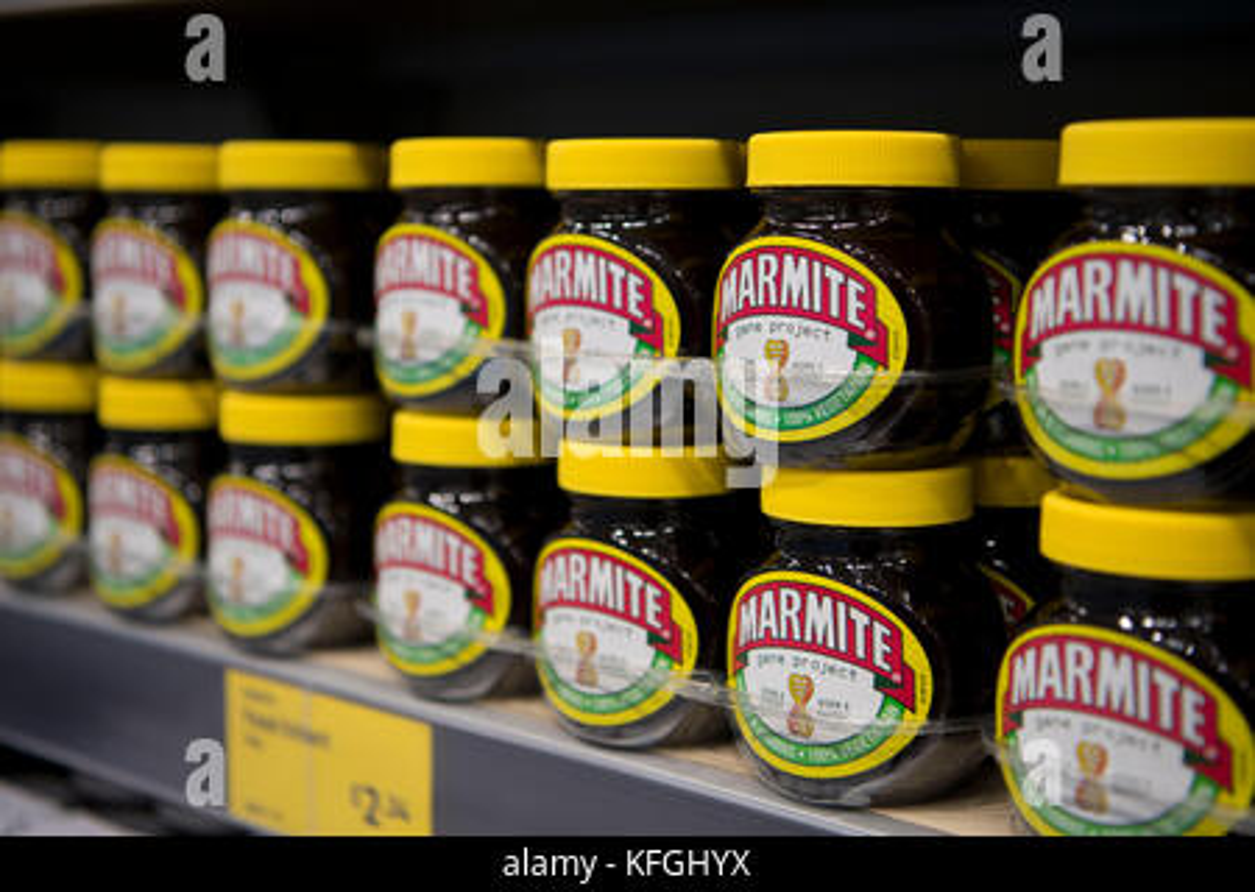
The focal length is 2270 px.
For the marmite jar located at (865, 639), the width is eight centimetres.
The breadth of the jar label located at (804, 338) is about six centimetres.
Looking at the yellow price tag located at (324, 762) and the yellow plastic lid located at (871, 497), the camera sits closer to the yellow plastic lid.
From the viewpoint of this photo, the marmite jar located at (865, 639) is sixty-five centimetres away.
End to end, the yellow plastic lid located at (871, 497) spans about six centimetres.
